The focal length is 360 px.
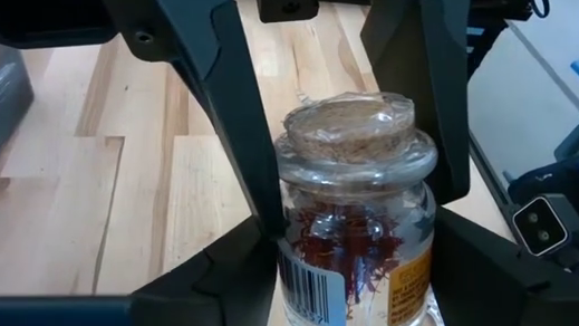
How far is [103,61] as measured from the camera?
1.351 feet

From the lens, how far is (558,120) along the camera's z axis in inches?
74.60

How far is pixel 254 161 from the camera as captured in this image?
0.076 meters

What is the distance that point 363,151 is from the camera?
0.073 metres

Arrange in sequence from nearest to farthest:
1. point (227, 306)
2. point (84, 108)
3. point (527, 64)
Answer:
point (227, 306), point (84, 108), point (527, 64)

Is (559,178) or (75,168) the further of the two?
(559,178)

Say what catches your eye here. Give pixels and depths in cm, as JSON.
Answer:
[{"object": "cork stopper", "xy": [350, 130], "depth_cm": 7.3}]

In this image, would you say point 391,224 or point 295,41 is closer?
point 391,224

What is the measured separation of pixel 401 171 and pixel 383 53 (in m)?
0.055

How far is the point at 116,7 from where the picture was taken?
9.5cm

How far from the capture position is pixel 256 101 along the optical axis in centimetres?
7.7

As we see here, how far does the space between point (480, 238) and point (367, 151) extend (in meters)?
0.033

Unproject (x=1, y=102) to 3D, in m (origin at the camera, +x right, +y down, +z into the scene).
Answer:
(-0.244, -0.052, 0.322)

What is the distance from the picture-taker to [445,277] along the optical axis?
0.084 m

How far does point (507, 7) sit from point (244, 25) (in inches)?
18.46

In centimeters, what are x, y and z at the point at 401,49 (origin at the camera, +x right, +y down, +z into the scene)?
(3.1, -3.2, 9.8)

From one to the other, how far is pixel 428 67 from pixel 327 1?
545mm

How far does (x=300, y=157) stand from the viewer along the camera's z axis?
7.7 cm
